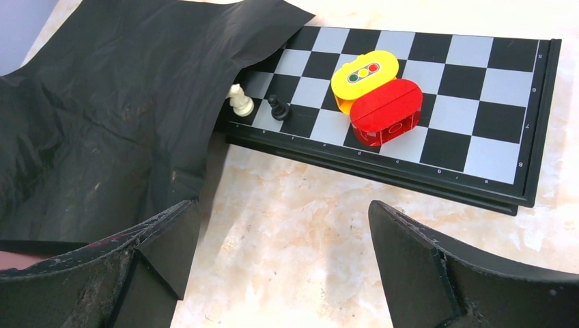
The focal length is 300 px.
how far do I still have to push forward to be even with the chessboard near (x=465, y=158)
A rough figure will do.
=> Approx. 9cm.
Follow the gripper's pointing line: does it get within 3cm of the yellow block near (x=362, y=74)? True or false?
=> False.
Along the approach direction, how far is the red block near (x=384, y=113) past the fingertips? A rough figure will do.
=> Approx. 12cm.
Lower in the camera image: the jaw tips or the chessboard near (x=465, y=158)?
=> The jaw tips.
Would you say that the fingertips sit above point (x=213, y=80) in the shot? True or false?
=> False.
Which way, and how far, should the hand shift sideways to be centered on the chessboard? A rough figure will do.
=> Right by 16cm.
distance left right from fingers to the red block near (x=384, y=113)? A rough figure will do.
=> Right by 9cm.
